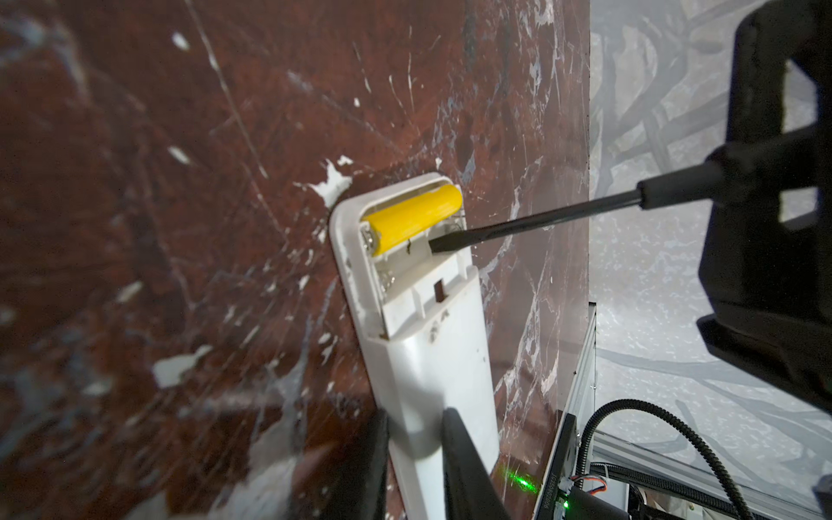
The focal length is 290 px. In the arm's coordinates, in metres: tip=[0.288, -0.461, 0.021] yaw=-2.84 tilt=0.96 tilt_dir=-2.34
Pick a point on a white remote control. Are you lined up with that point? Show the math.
White remote control: at (427, 342)
Where the gripper would land, going straight down: (411, 427)
Offset right in the picture ~ 0.001 m
Offset up in the picture ~ 0.027 m
Picture right, in the arm's axes = (cos(yaw), sin(yaw)) = (cos(-2.84), sin(-2.84)) = (-0.955, -0.297)
Picture up, in the arm's axes = (-sin(yaw), cos(yaw)) = (0.297, -0.955)
Move = offset right * picture right + offset up * picture up = 0.001 * (-0.955, -0.297) + 0.027 * (0.297, -0.955) = (0.007, -0.026) m
Goal = tip + move = (0.288, -0.461) + (0.007, -0.026) = (0.295, -0.487) m
Distance to move = sqrt(0.007**2 + (-0.026)**2) = 0.027 m
Lined up (within 0.02 m)? 0.027 >= 0.02, so no
